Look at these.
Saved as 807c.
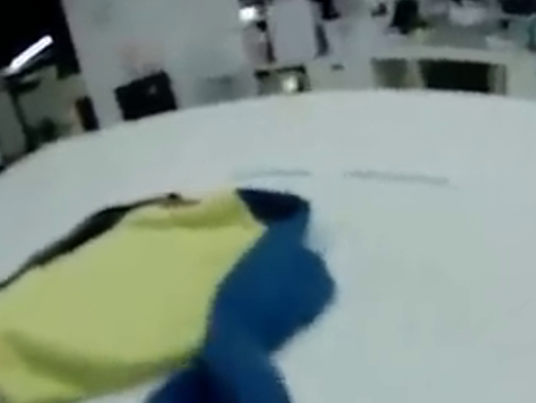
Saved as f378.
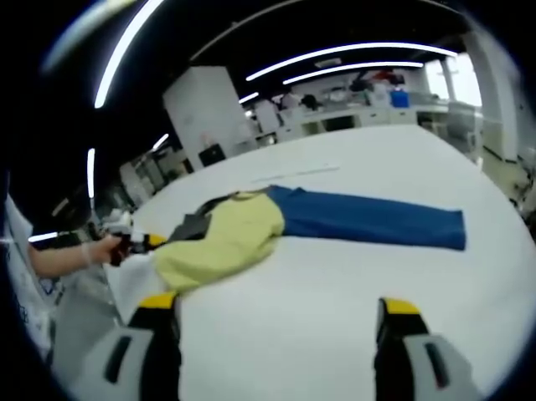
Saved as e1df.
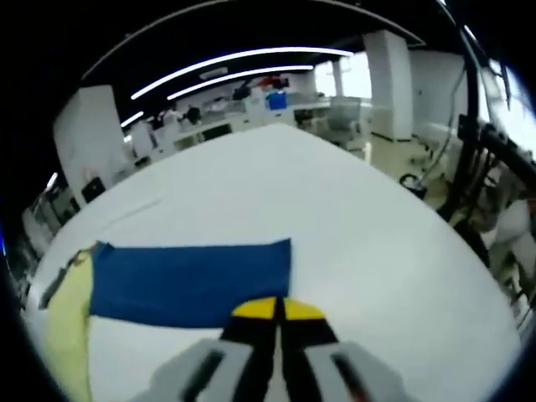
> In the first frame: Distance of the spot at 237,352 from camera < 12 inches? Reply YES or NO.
YES
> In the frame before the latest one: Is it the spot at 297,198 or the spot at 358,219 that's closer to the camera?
the spot at 358,219
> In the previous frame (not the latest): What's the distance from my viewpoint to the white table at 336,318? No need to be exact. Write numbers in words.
six inches
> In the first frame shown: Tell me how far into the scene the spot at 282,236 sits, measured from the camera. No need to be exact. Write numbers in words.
thirteen inches
